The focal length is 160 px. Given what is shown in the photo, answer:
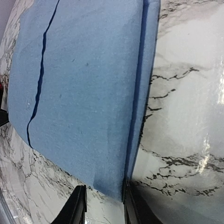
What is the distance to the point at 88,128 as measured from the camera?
0.12 meters

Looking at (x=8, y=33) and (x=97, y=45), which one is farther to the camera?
(x=8, y=33)

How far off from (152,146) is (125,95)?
0.04 meters

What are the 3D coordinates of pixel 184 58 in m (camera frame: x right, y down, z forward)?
(0.041, -0.030, 0.081)

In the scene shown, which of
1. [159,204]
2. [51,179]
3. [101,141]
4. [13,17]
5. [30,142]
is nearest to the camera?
[159,204]

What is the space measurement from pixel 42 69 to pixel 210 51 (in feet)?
0.57

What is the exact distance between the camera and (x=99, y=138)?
11.3 cm

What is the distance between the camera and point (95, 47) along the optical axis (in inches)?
4.73

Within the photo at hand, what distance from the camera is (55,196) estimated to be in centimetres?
15.4

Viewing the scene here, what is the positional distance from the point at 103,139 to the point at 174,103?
0.05 m

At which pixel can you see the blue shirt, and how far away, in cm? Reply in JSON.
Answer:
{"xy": [87, 93], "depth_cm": 12.4}

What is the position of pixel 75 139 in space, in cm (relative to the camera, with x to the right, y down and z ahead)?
(-3.1, 2.3, 13.2)

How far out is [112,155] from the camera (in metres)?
0.10

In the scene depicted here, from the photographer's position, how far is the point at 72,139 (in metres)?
0.14

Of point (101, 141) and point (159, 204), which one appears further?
point (101, 141)

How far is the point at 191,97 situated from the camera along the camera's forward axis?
0.255ft

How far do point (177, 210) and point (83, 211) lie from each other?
0.06m

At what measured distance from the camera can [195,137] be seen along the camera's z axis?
0.246 ft
